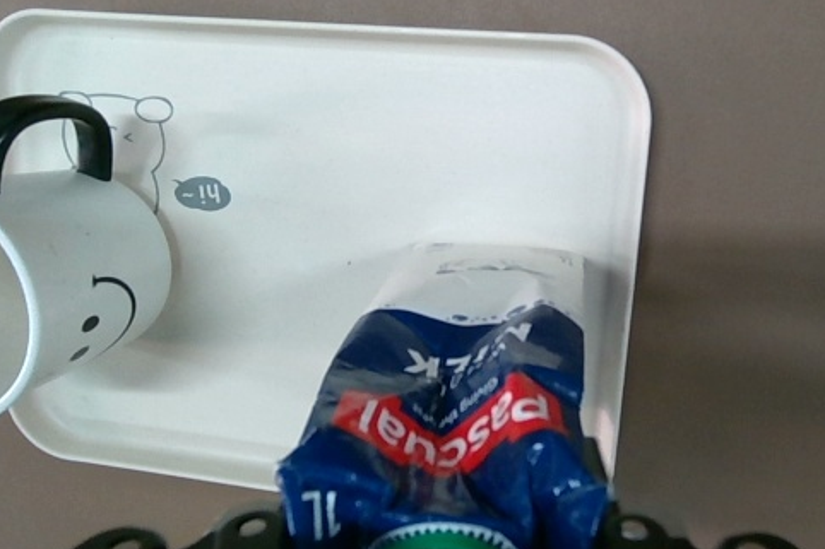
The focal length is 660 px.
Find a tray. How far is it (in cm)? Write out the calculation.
Position in the image: (293, 153)
Opposite edges: (297, 437), (318, 25)
Size in the image = √((318 - 297)² + (437 - 25)²) = 413 px
Actual size ≈ 19.5 cm
Depth = focal length · actual size / size in the image = 660 · 19.5 / 413 = 31.2 cm
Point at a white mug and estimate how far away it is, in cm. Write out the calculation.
Position in the image: (62, 250)
Opposite edges: (64, 100), (64, 371)
Size in the image = 371 - 100 = 271 px
Actual size ≈ 10.9 cm
Depth = focal length · actual size / size in the image = 660 · 10.9 / 271 = 26.5 cm
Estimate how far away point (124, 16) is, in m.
0.293
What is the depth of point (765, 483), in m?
0.299
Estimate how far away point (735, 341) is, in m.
0.289
